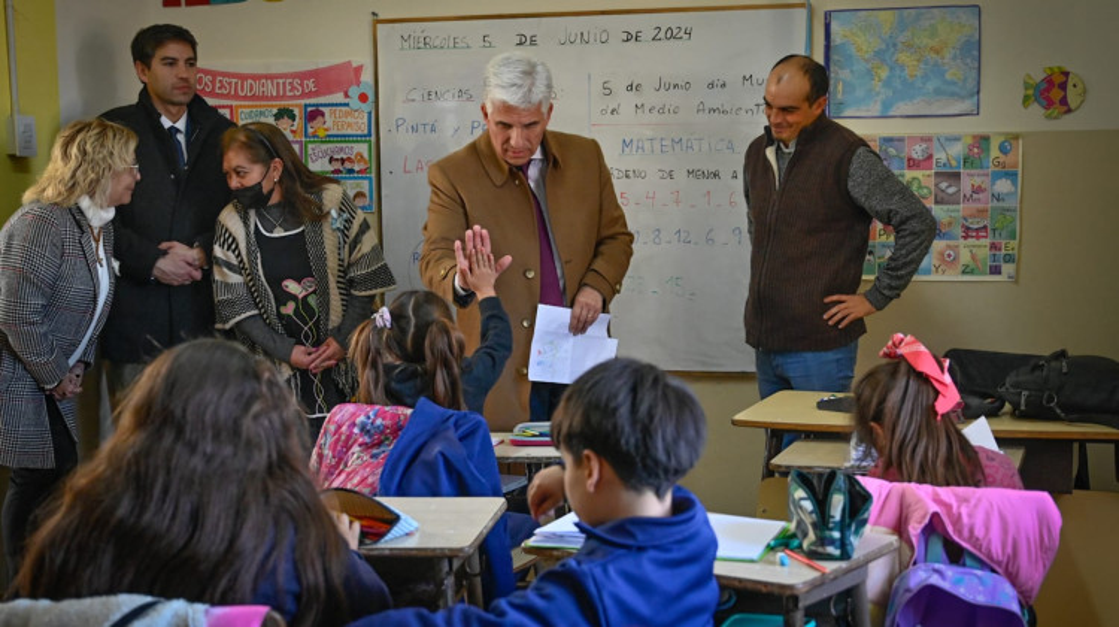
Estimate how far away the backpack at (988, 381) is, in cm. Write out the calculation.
Edges: (943, 356), (1041, 356)
Physical size parallel to the image plane: about 31.0 cm
Size in the image = 1041 - 943 = 98 px
Focal length: about 1160 px
Distance = focal length * physical size / size in the image = 1160 * 31.0 / 98 = 366.9 cm
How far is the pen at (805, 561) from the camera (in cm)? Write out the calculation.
Edges: (783, 550), (828, 572)
Physical size parallel to the image plane: about 8.3 cm
Size in the image = sqrt((828 - 783)^2 + (572 - 550)^2) = 50 px
Distance = focal length * physical size / size in the image = 1160 * 8.3 / 50 = 192.6 cm
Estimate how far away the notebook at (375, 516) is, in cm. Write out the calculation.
Edges: (321, 490), (405, 536)
Physical size parallel to the image plane: about 17.1 cm
Size in the image = sqrt((405 - 321)^2 + (536 - 490)^2) = 96 px
Distance = focal length * physical size / size in the image = 1160 * 17.1 / 96 = 206.6 cm
